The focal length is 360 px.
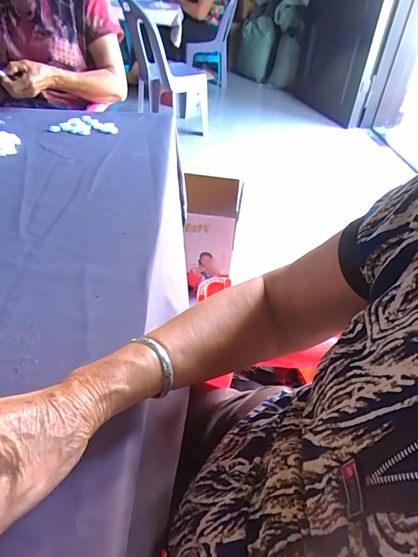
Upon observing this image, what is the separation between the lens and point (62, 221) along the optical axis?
1.723 feet

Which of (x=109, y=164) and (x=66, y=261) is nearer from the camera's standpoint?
(x=66, y=261)

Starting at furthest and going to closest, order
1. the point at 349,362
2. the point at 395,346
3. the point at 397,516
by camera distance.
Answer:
the point at 349,362 → the point at 395,346 → the point at 397,516

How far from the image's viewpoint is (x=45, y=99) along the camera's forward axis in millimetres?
976

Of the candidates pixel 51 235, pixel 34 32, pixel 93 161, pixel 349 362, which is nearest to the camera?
pixel 349 362

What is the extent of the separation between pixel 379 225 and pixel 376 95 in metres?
2.511

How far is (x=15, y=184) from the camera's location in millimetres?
602

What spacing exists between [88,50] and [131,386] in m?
1.112

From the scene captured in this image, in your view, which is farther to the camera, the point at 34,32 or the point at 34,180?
the point at 34,32

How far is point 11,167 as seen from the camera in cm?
65.0

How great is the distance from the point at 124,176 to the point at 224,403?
434mm

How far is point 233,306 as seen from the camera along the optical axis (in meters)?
0.350

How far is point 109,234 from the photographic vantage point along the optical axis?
0.519 m

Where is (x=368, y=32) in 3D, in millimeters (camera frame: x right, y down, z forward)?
(918, -1421, 2100)

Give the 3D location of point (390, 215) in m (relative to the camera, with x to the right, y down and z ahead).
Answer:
(0.127, -0.044, 0.256)

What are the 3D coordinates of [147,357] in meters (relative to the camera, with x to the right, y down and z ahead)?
(-0.049, 0.063, 0.292)

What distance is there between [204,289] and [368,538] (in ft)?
2.201

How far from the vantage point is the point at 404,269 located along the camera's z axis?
23.6 centimetres

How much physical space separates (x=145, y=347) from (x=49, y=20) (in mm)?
986

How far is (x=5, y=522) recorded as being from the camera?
0.195 metres

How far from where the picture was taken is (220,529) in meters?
0.257

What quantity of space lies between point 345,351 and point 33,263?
0.390 meters

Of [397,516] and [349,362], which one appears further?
[349,362]
